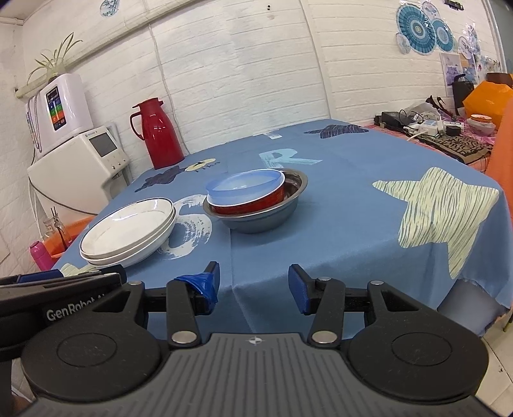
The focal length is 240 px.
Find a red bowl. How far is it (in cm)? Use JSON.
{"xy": [276, 196], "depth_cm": 29.2}
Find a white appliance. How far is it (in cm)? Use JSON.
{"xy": [80, 174], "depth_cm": 76.5}
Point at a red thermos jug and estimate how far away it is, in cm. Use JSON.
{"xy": [159, 136], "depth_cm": 87.9}
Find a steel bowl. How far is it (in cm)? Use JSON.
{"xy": [262, 220], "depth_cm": 29.0}
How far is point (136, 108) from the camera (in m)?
0.910
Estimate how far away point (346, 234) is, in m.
0.263
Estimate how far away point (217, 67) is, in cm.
88.4
